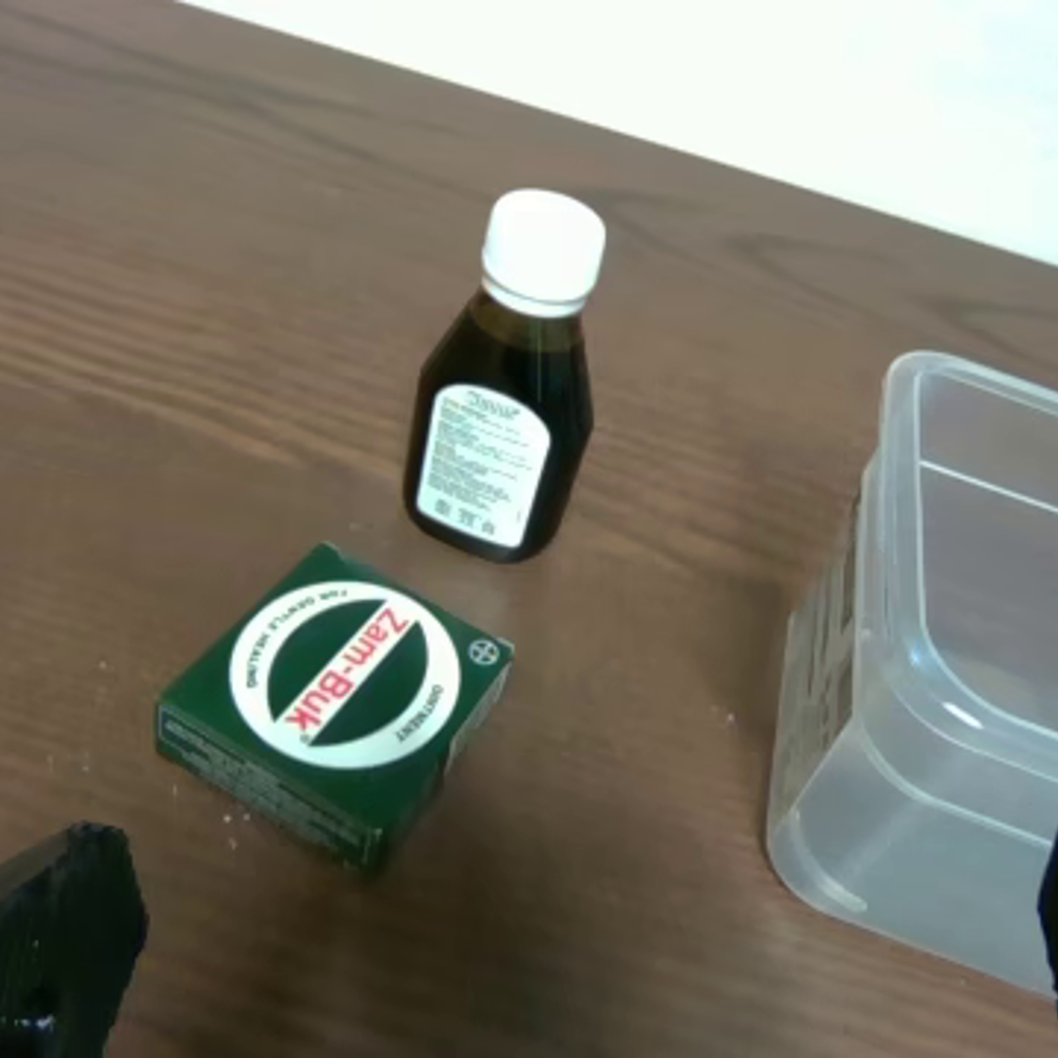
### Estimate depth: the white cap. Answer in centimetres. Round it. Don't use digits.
twenty-four centimetres

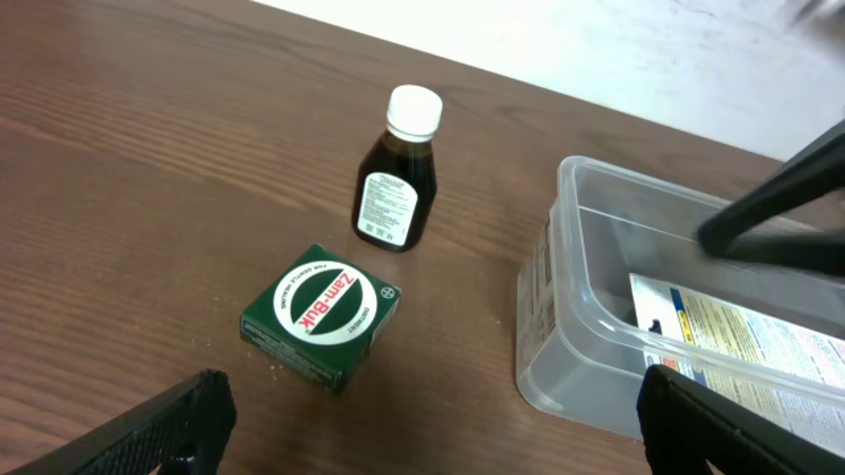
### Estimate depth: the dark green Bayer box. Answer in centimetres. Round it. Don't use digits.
twenty-three centimetres

